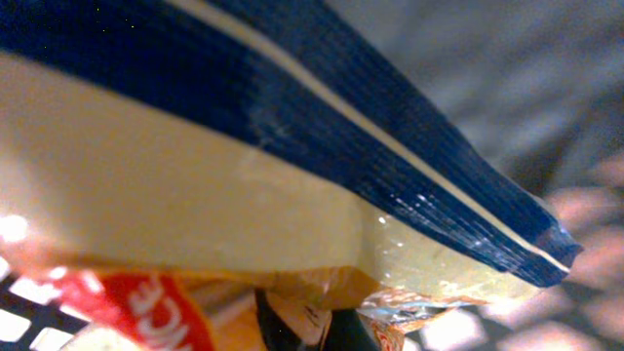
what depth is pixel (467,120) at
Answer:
about 14.5 cm
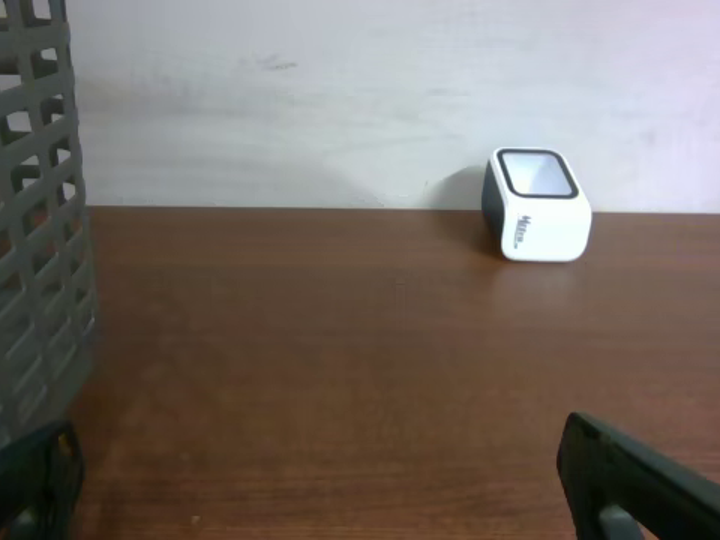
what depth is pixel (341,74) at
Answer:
about 55.8 cm
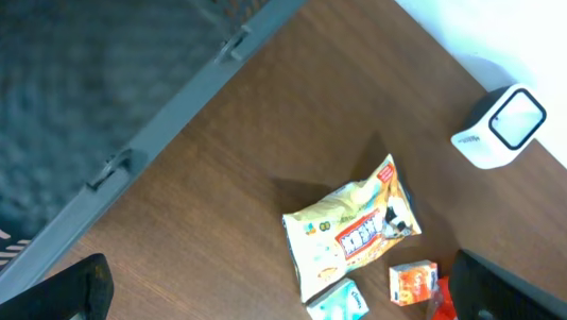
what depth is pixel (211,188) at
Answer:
about 47.2 cm
